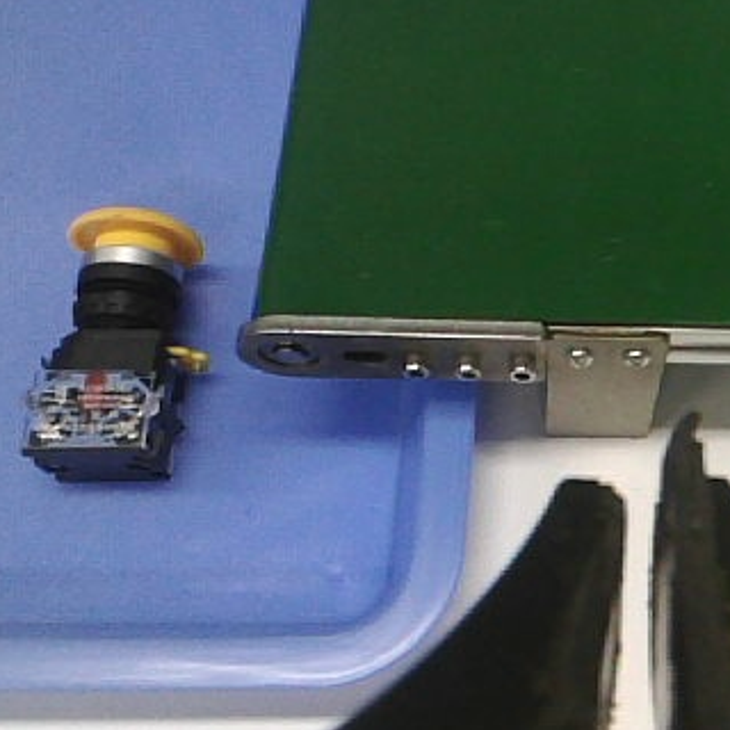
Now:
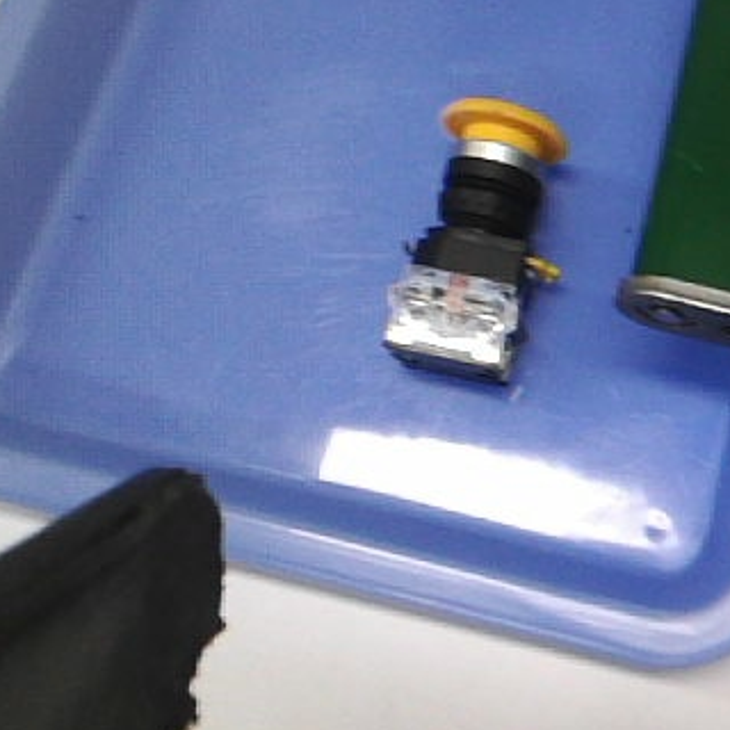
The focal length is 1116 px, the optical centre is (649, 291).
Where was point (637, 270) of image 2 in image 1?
[254, 315]
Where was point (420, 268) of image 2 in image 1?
[55, 373]
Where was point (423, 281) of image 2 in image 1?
[58, 385]
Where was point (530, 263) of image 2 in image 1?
[172, 351]
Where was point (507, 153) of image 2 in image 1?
[137, 255]
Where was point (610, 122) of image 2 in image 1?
[248, 221]
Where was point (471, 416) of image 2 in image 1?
[134, 513]
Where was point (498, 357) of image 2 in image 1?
[144, 441]
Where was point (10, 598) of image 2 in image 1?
on the gripper
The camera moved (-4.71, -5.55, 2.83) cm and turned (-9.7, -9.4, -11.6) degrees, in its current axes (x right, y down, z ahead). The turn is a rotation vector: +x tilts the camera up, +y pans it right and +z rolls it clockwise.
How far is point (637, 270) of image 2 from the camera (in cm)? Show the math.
In image 1: (254, 315)
Lens distortion: small
With the camera's turn undone = (254, 315) rotated by (9.7, 9.4, 11.6) degrees = (467, 69)
Parallax in y = 69 − 270 = -201 px
Pixels from centre = 69 − 291 = -222 px
Depth = (focal length × move down − pixels from centre × move ahead) ÷ parallax = (1116 × (-5.55) − (-222) × 2.83) ÷ (-201) = (-6193.8 − (-628.26)) ÷ (-201) = -5565.54 ÷ (-201) = 27.7 cm
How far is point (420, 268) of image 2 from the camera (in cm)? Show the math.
In image 1: (55, 373)
Lens distortion: small
With the camera's turn undone = (55, 373) rotated by (9.7, 9.4, 11.6) degrees = (282, 89)
Parallax in y = 89 − 268 = -179 px
Pixels from centre = 89 − 291 = -202 px
Depth = (focal length × move down − pixels from centre × move ahead) ÷ parallax = (1116 × (-5.55) − (-202) × 2.83) ÷ (-179) = (-6193.8 − (-571.66)) ÷ (-179) = -5622.14 ÷ (-179) = 31.4 cm
